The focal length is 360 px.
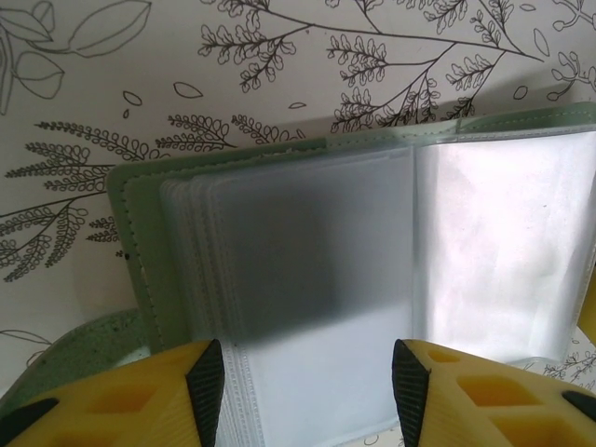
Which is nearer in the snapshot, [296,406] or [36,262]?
[36,262]

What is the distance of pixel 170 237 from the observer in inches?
3.75

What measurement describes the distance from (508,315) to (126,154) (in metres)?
0.13

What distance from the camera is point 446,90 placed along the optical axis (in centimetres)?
11.5

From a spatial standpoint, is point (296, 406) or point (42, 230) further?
point (296, 406)

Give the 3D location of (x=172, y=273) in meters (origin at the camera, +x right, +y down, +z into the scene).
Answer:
(-0.035, 0.013, 0.098)

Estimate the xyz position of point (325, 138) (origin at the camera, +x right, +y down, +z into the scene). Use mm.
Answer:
(7, -25, 106)

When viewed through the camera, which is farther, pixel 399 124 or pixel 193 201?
pixel 399 124

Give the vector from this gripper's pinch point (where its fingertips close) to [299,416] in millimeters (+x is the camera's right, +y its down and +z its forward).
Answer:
(-2, 26, 19)

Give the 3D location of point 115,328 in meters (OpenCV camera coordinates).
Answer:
(-0.051, 0.029, 0.099)

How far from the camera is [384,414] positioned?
0.12m

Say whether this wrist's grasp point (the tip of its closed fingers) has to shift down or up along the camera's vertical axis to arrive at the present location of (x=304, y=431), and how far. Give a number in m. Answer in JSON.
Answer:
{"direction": "down", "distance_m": 0.032}

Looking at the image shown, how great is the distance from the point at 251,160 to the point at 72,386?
2.56 inches

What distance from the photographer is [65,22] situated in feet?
0.26

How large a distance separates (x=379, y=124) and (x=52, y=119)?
0.283 feet

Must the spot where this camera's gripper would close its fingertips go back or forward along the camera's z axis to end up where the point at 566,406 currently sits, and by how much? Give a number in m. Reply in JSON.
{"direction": "back", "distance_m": 0.034}

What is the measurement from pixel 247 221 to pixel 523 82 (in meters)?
0.11

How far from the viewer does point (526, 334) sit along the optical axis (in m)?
0.13

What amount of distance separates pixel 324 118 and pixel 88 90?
0.197 ft

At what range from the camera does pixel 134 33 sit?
0.08 metres

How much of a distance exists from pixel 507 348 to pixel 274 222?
0.10 metres

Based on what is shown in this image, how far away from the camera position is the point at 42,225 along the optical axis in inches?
3.46

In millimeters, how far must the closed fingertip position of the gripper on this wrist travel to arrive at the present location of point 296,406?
28

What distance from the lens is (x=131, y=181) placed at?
0.09m

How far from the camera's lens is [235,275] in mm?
95
